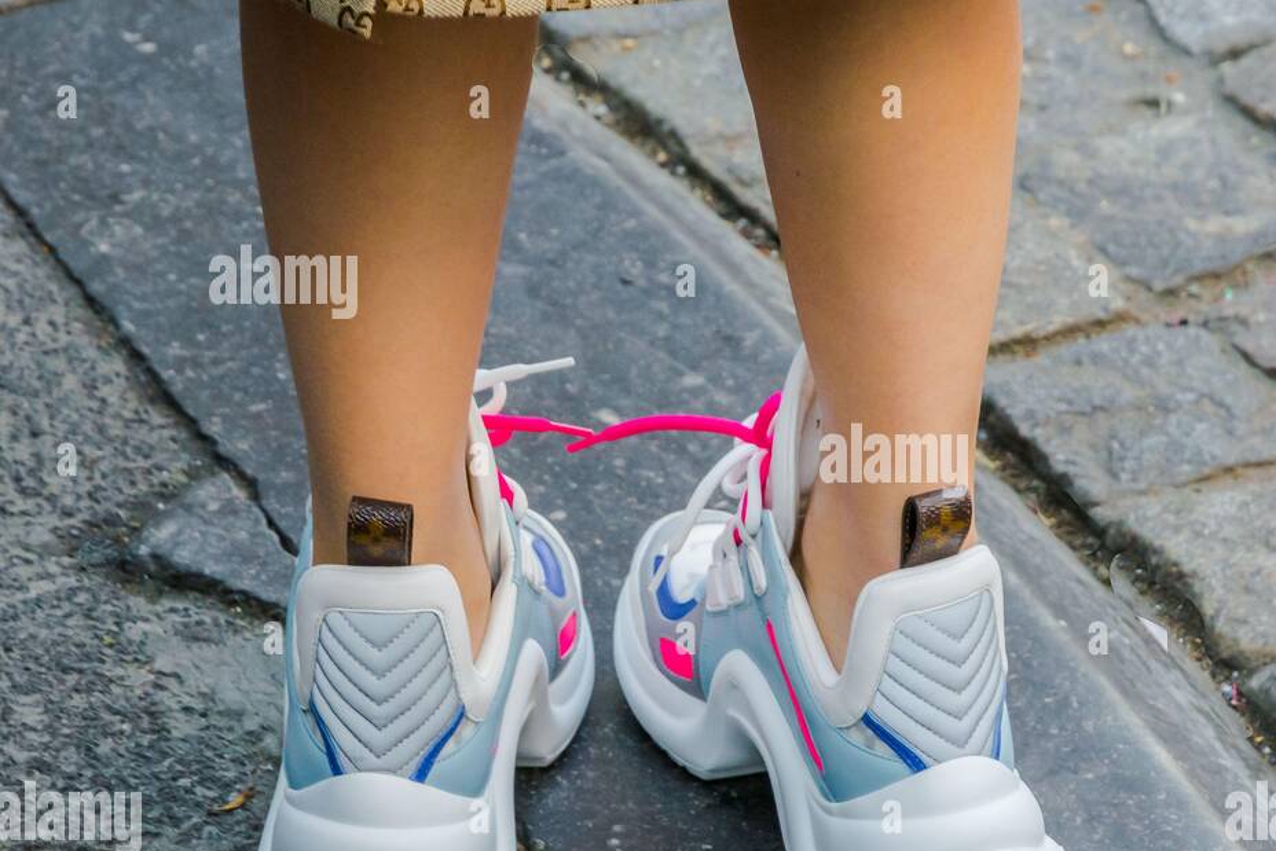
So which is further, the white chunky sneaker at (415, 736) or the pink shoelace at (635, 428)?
pink shoelace

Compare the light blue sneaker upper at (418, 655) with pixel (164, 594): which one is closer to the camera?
light blue sneaker upper at (418, 655)

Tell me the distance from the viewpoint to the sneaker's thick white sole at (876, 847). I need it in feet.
3.6

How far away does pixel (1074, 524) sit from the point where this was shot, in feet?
4.5

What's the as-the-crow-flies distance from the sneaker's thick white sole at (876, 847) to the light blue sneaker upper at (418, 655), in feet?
0.6

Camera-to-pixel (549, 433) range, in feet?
4.6

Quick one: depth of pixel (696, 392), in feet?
4.7

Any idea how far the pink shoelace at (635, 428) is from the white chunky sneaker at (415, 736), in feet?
0.7

